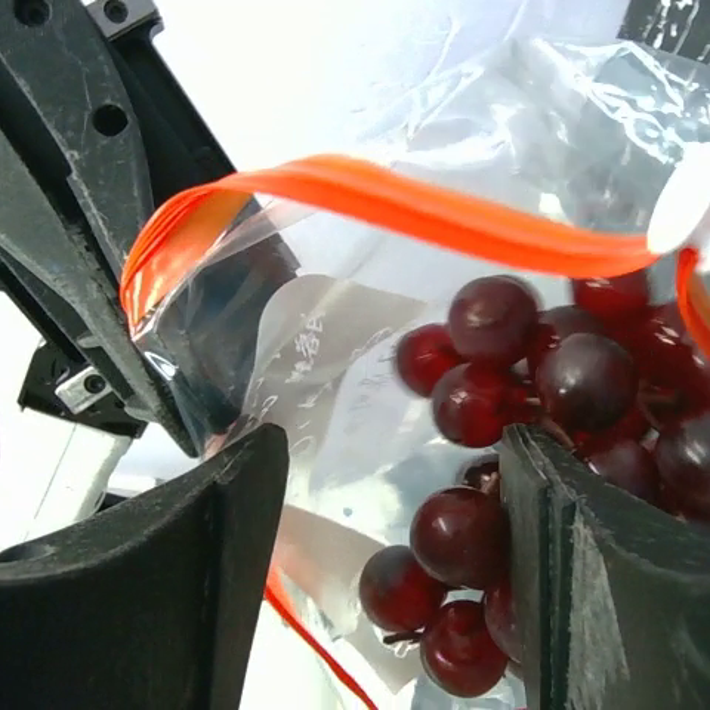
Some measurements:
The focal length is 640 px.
- In the photo, does the red fruit near (x=463, y=657) appear to the left of the hand? True or false?
- false
- Give the depth of the red fruit near (x=463, y=657) relative to the camera. Report lengths in centimeters.
- 13.0 centimetres
